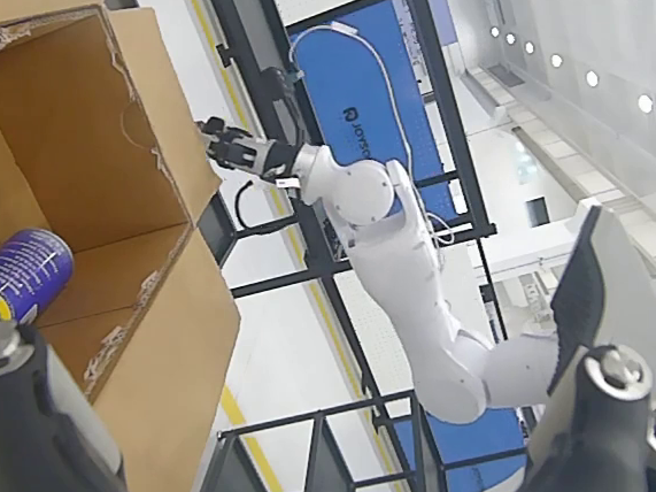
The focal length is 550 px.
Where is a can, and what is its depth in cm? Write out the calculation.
Position in the image: (28, 270)
Endpoints: (0, 247), (52, 299)
Size in pixels = √((52 − 0)² + (299 − 247)²) = 74 px
True size ≈ 6.1 cm
Distance = focal length × true size / size in pixels = 550 × 6.1 / 74 = 45.3 cm
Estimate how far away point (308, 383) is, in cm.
317.0
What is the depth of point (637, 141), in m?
5.897
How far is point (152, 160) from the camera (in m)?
0.547
